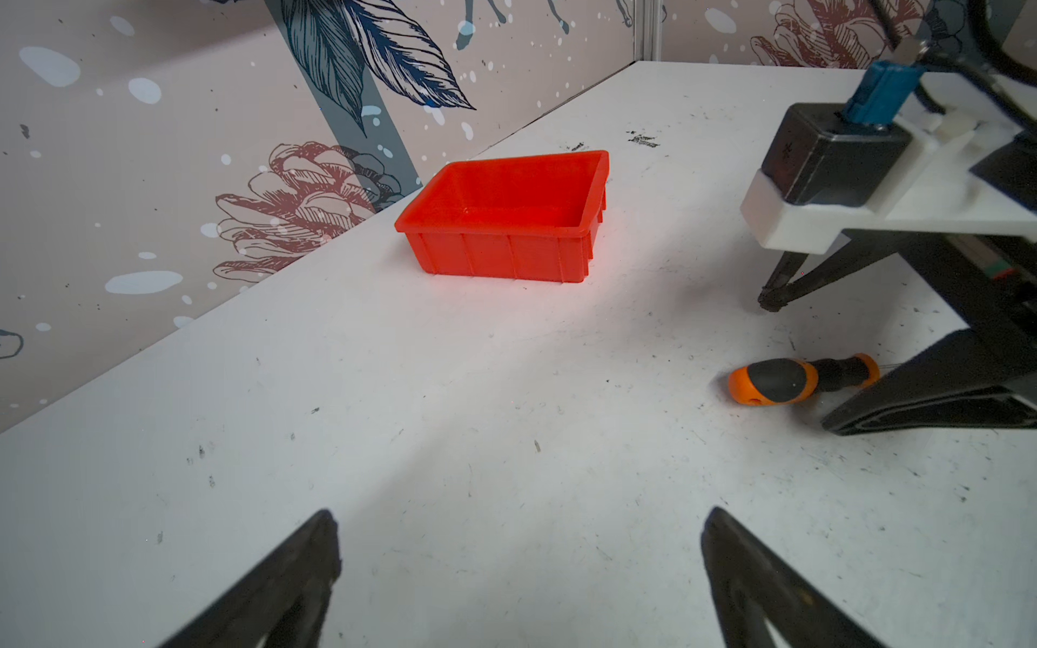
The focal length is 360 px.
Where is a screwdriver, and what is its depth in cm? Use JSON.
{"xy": [786, 381], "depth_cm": 21.3}
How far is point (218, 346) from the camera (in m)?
0.396
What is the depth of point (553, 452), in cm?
23.9
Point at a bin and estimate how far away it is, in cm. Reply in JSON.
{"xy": [505, 255], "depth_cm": 34.3}
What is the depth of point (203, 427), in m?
0.321
